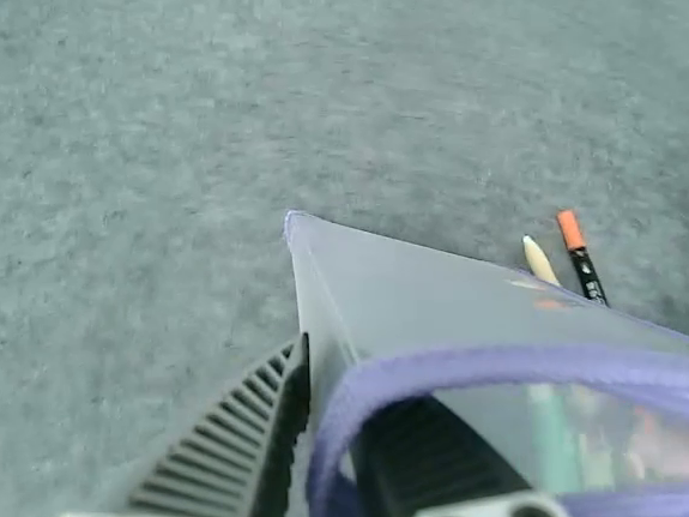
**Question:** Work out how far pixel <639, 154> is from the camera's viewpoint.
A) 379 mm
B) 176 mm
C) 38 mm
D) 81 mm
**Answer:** A) 379 mm

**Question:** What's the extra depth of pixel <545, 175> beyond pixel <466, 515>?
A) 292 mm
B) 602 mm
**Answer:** A) 292 mm

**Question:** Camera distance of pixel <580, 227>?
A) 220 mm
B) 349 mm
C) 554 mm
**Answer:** B) 349 mm

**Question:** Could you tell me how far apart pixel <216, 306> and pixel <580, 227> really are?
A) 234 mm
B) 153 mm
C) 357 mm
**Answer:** A) 234 mm

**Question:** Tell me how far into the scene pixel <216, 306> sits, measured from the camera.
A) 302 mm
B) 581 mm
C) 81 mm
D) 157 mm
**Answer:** A) 302 mm

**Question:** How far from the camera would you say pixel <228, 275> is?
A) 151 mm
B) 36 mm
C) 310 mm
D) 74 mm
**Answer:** C) 310 mm

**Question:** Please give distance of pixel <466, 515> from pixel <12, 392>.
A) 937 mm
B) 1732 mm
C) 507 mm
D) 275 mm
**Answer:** D) 275 mm

